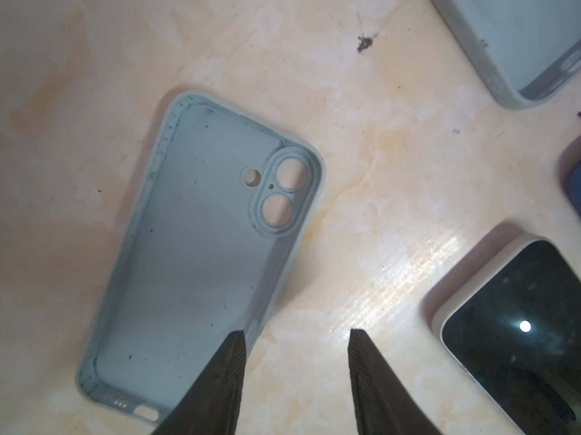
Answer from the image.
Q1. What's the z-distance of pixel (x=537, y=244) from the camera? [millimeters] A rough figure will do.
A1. 120

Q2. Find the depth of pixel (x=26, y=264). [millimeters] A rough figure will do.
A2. 118

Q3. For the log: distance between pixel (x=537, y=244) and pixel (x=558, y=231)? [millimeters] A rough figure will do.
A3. 24

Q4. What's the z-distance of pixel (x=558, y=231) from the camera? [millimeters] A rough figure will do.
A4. 129

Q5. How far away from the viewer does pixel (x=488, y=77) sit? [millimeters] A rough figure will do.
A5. 114

